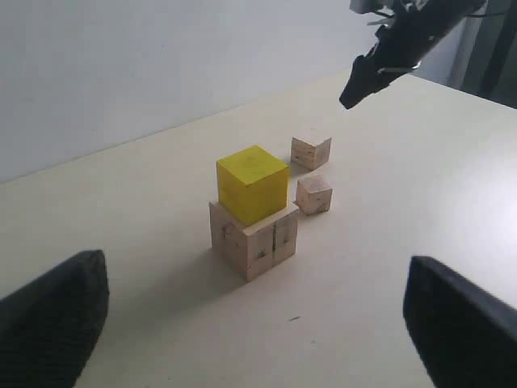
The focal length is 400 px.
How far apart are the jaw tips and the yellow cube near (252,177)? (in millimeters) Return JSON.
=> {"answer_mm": 309}
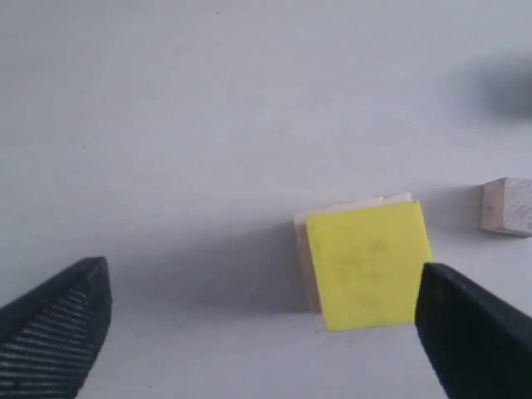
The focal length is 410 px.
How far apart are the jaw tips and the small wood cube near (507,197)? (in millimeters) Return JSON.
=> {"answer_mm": 256}
